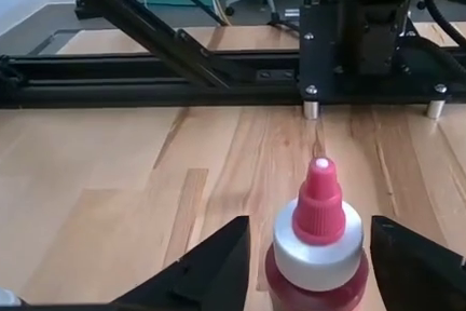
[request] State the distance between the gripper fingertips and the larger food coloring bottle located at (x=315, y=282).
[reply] The fingertips are 1.5 cm from the larger food coloring bottle located at (x=315, y=282).
